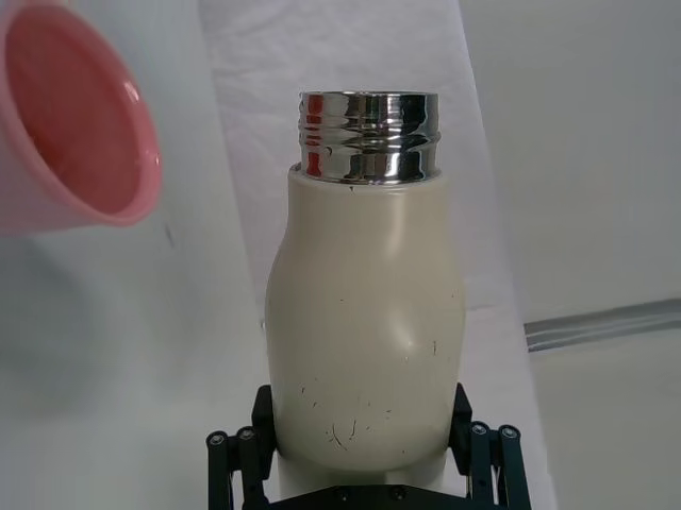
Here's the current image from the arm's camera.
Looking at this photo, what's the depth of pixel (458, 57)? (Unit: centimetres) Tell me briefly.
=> About 51.3 cm from the camera.
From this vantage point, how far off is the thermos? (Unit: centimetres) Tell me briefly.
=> Around 11.4 cm.
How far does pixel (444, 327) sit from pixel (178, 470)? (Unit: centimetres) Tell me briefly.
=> Roughly 22.1 cm in a straight line.
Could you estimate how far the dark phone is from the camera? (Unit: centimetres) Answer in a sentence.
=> I can't answer that: there isn't a dark phone in the photo.
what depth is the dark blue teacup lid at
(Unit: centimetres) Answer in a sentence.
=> I don't see any dark blue teacup lid in this image.
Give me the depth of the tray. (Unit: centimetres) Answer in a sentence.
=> This photo doesn't show any tray.
